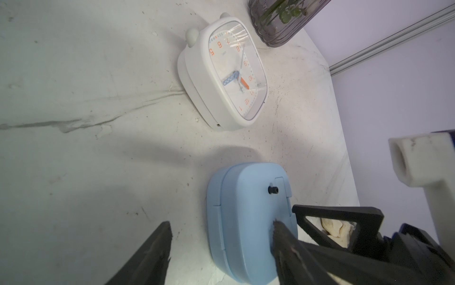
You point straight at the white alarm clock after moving 1 centimeter left and 8 centimeters up.
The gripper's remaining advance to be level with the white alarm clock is 7 centimeters.
